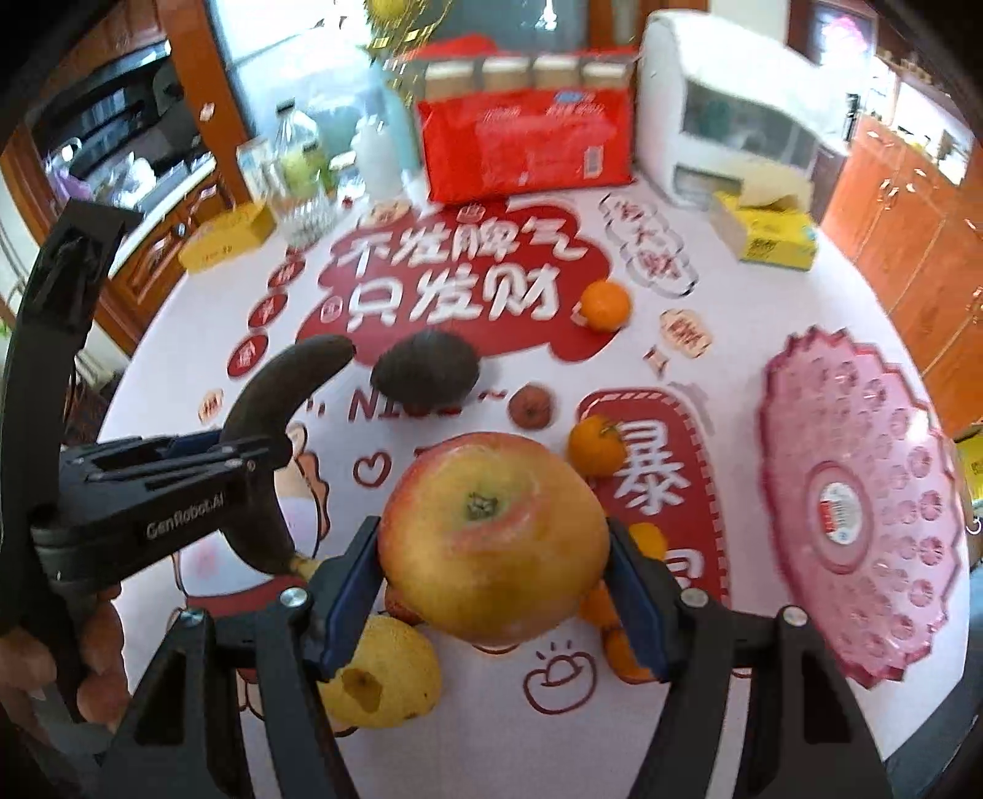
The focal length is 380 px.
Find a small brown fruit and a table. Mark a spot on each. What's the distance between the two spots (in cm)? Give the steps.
Small brown fruit: at (532, 405), depth ~ 24.6 cm
Table: at (430, 203), depth ~ 44.6 cm
Difference across the image ~ 31.0 cm
Depth difference = 44.6 - 24.6 = 20.0 cm
Total distance = sqrt(difference across the image**2 + depth difference**2) = sqrt(31.0**2 + 20.0**2) = 36.9 cm
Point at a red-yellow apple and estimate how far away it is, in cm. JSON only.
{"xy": [492, 541], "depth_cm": 8.6}
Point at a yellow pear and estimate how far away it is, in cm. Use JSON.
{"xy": [381, 673], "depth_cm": 14.5}
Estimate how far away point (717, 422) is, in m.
0.256
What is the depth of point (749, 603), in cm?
18.8
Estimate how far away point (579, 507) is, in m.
0.096
